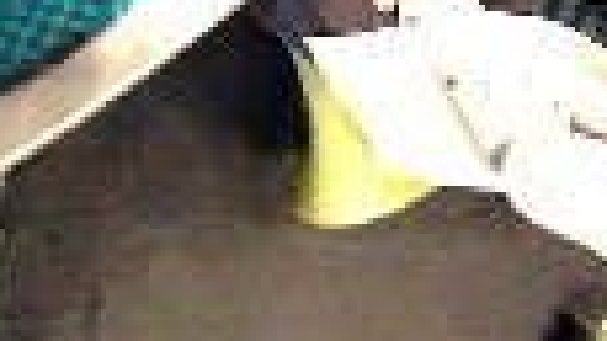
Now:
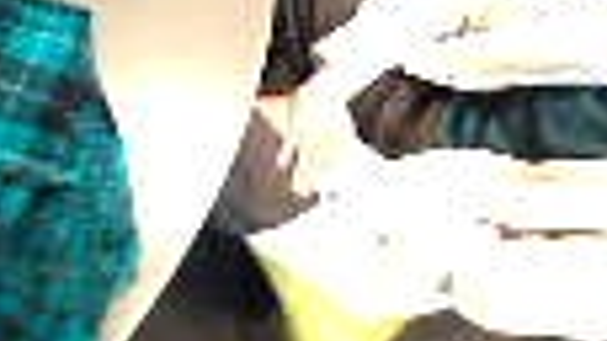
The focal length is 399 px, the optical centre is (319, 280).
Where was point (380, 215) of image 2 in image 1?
[458, 55]
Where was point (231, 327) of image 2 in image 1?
[244, 158]
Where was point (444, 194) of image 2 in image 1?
[528, 57]
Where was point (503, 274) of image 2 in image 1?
[557, 164]
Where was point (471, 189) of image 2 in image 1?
[554, 66]
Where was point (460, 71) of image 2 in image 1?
out of view
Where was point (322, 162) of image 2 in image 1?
out of view
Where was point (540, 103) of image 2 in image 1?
out of view
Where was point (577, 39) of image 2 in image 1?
out of view
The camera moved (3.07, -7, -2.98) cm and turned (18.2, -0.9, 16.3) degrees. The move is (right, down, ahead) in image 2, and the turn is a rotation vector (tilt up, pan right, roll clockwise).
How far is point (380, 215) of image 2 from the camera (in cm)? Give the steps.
Same point in image 1: (458, 55)
Lens distortion: too large to triangulate
Estimated depth ~ 49.0 cm
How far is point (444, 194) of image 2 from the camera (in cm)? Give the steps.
Same point in image 1: (528, 57)
Lens distortion: too large to triangulate
Estimated depth ~ 47.2 cm
